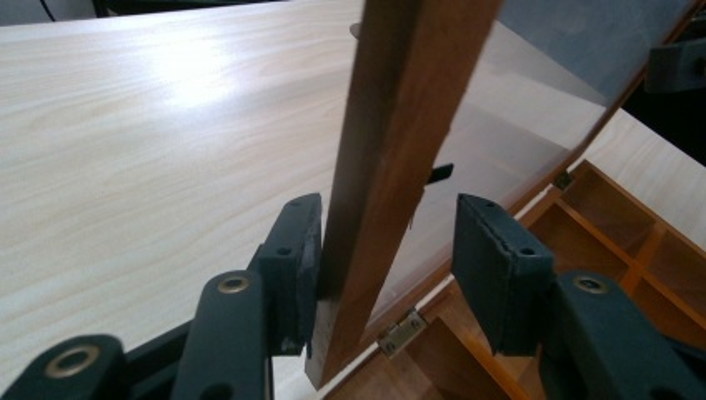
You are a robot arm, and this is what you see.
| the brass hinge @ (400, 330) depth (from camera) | 6.2 in |
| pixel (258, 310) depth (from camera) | 2.4 in |
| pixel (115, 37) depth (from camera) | 11.8 in |
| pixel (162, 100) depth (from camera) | 10.6 in |
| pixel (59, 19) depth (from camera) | 41.3 in |
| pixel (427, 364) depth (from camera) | 7.4 in |
